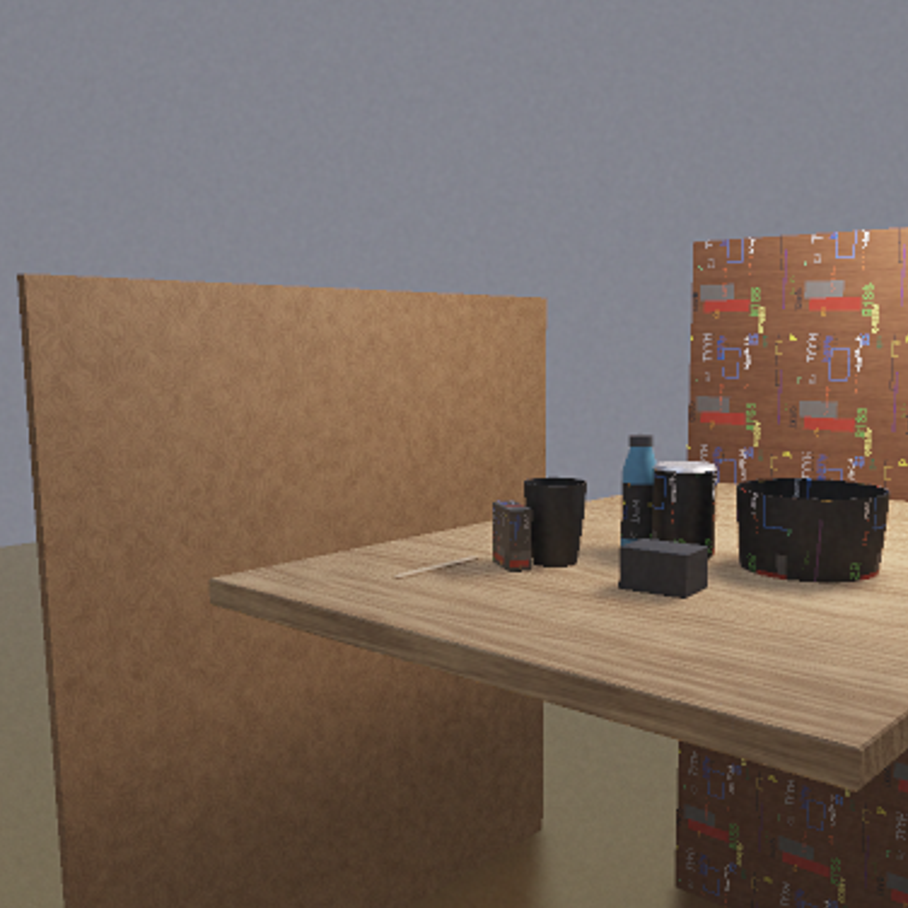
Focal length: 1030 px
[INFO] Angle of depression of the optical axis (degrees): 6°
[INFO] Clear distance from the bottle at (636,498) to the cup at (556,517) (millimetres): 76 mm
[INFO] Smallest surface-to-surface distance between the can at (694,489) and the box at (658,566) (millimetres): 97 mm
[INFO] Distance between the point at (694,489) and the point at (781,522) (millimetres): 117 mm
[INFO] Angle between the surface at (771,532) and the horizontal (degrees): 86°
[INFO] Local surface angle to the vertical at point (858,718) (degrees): 90°
